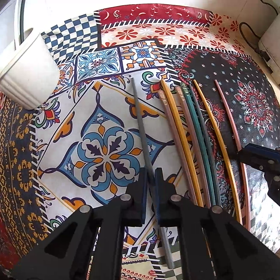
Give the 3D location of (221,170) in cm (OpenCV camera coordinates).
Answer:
(9.3, 3.6, 12.8)

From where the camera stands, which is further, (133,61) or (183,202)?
(133,61)

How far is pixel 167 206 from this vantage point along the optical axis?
0.074 meters

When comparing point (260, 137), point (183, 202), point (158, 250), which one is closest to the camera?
point (183, 202)

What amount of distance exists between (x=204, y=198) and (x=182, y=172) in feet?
0.130

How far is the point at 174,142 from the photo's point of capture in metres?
0.135

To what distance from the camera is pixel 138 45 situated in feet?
0.564

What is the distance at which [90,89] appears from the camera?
0.151 metres

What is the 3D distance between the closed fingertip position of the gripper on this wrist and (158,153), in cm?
2.1

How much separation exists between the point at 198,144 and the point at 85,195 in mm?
132

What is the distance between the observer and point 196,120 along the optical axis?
13.8 cm

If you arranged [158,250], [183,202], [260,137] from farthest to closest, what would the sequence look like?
[260,137] > [158,250] > [183,202]

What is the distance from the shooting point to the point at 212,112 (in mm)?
146

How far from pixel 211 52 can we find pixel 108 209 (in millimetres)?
274

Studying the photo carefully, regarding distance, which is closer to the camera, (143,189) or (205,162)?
(143,189)

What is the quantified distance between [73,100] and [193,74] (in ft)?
0.540

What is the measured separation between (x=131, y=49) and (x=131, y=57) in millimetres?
20

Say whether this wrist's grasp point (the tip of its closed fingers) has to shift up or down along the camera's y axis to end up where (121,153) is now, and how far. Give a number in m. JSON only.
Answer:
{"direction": "up", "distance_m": 0.020}

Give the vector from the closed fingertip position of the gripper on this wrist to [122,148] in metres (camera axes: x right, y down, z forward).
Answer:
(-0.028, -0.025, 0.004)

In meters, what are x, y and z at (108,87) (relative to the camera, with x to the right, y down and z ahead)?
(-0.041, -0.064, 0.152)

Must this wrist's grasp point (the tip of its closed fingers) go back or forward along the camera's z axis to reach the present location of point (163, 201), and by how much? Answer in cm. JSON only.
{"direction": "back", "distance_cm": 5.2}

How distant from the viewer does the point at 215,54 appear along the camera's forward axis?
17.7cm

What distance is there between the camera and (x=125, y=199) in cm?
7.9

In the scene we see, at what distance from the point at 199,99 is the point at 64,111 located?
0.559 feet

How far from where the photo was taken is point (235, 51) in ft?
0.621

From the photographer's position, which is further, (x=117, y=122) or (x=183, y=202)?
(x=117, y=122)

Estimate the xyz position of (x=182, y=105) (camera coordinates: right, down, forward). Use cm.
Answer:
(4.9, -4.1, 14.4)
